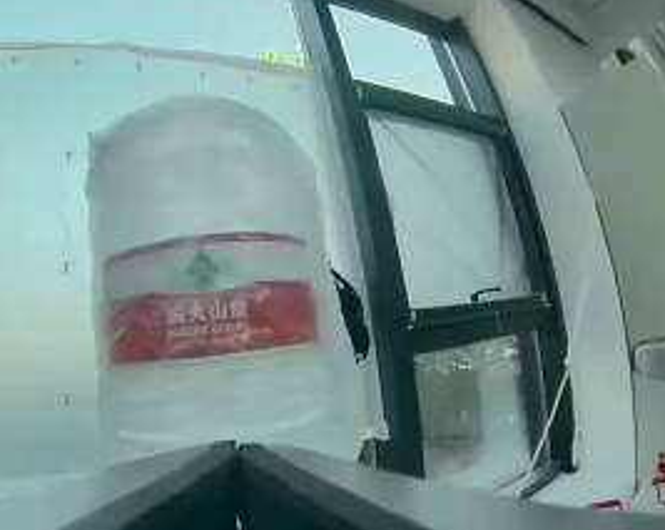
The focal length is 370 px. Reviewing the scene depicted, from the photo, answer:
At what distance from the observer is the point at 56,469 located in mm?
629

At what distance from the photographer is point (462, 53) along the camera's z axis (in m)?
1.884

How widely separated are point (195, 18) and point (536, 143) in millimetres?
1524

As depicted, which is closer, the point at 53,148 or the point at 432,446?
the point at 53,148

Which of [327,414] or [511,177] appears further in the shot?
[511,177]

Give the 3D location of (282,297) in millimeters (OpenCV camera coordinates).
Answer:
(-42, 28, 319)

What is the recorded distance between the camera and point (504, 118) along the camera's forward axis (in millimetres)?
1753

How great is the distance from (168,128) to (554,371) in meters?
1.785

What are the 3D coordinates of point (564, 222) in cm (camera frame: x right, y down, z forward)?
(98.9, -17.1, 156.1)

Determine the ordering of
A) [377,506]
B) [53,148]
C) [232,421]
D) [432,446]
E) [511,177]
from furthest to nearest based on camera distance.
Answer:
[511,177] > [432,446] > [53,148] > [232,421] > [377,506]

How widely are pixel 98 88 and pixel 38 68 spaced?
203 mm

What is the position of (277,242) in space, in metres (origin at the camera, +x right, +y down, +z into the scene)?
(-0.048, -0.020, 0.331)

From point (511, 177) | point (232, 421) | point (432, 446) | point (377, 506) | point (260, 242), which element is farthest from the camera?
point (511, 177)

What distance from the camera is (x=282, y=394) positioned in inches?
11.74

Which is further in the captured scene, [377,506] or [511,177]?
[511,177]

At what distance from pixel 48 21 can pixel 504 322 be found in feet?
6.262

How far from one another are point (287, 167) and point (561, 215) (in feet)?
5.187

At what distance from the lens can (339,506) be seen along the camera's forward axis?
0.071 meters

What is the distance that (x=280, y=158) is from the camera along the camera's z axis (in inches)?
14.55

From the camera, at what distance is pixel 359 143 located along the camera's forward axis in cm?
121.9

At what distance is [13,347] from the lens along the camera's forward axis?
638 mm

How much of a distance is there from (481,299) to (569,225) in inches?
22.34

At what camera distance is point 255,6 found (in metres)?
1.309
